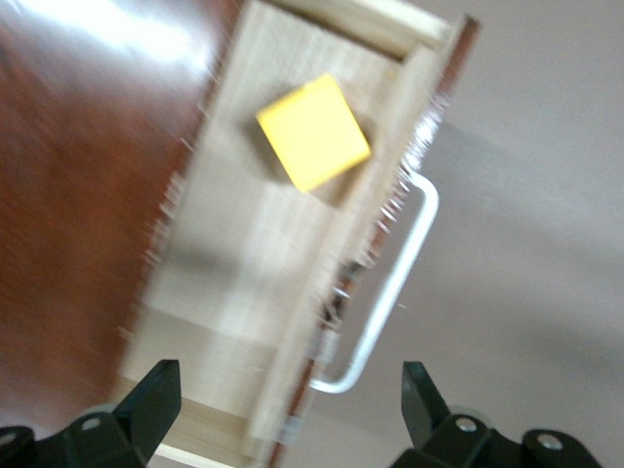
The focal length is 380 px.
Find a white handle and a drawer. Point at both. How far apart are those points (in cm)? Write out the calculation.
White handle: at (408, 255), depth: about 27.8 cm
Drawer: at (258, 251), depth: about 29.0 cm
Difference in the image plane: about 11.1 cm
Depth difference = 29.0 - 27.8 = 1.2 cm
Distance = sqrt(difference in the image plane^2 + depth difference^2) = sqrt(11.1^2 + 1.2^2) = 11.2 cm
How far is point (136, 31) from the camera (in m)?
0.174
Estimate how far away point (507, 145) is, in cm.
38.4
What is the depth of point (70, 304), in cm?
20.0
